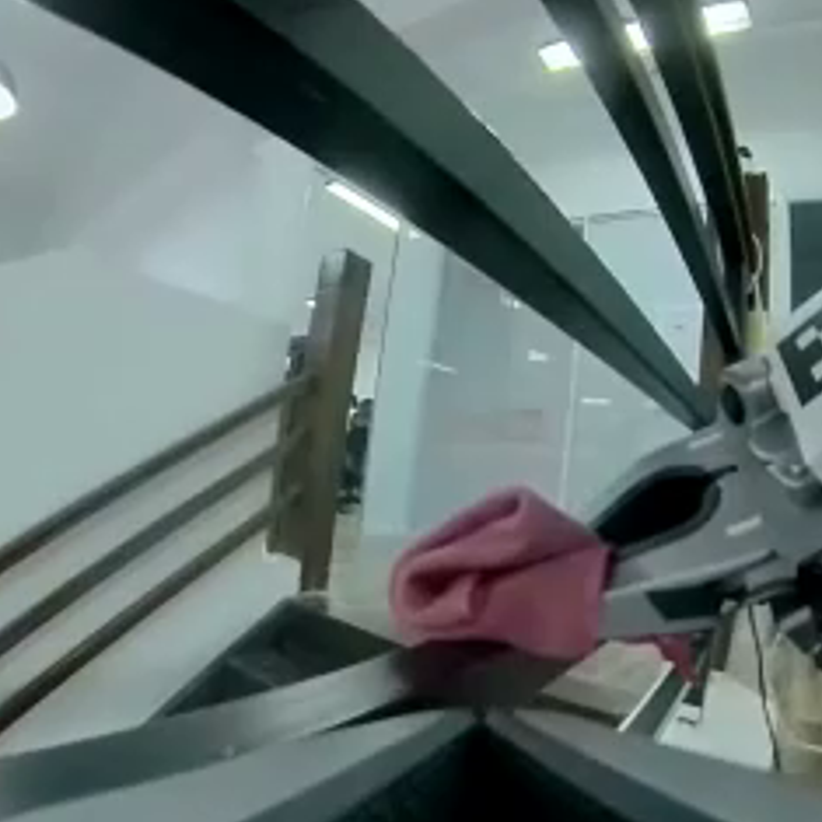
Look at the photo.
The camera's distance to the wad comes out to 20.2cm.
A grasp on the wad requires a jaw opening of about 8.3cm.
